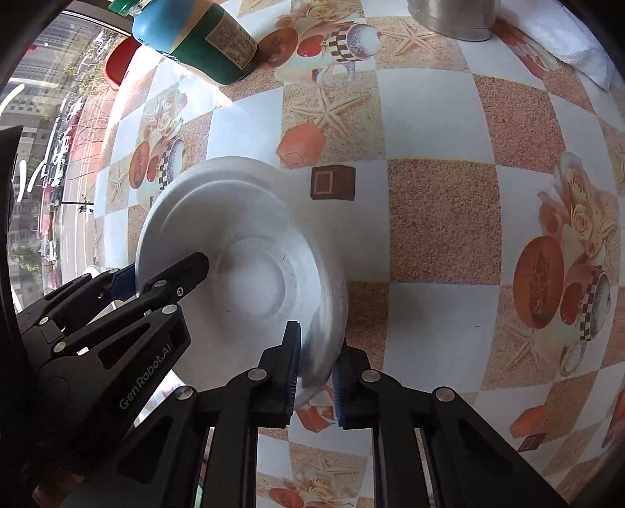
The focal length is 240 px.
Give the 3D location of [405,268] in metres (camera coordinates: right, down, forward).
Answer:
(0.055, 0.001, 0.137)

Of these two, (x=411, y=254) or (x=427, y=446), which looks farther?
(x=411, y=254)

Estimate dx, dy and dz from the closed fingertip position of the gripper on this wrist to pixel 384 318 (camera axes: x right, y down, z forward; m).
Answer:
(0.043, -0.004, 0.015)

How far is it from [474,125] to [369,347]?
16.4 cm

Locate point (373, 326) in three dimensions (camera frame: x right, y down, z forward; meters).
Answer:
(0.038, 0.038, 0.146)

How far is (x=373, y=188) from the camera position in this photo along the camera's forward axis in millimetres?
139

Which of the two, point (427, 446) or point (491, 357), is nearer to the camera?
point (427, 446)

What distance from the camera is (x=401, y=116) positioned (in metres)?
0.127

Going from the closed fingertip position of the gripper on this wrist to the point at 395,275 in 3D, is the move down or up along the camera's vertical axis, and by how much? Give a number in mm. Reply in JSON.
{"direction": "up", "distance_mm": 31}

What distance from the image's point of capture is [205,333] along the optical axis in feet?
0.463

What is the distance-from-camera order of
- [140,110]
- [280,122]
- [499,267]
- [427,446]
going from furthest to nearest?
[140,110], [280,122], [499,267], [427,446]

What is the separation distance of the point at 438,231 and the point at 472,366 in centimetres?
9.4

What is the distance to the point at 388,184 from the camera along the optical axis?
0.136 m

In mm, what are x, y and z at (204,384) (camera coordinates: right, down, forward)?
(-69, 74, 128)

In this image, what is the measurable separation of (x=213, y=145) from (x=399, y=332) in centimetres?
20.3

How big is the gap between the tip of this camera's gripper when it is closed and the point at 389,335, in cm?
5.0

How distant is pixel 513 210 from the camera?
4.32 inches

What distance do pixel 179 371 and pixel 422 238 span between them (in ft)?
0.581

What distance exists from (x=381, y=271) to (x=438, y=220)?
0.048 meters

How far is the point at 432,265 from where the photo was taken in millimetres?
132

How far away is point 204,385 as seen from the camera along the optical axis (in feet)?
0.419

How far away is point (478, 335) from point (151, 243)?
213 mm

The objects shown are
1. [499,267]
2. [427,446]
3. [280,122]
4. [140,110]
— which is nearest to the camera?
[427,446]

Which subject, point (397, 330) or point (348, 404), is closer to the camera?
point (348, 404)

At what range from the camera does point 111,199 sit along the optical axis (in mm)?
239

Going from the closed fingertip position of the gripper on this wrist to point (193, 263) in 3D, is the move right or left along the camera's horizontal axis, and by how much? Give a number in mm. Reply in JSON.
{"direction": "left", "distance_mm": 73}

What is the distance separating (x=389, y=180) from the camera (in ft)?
0.444
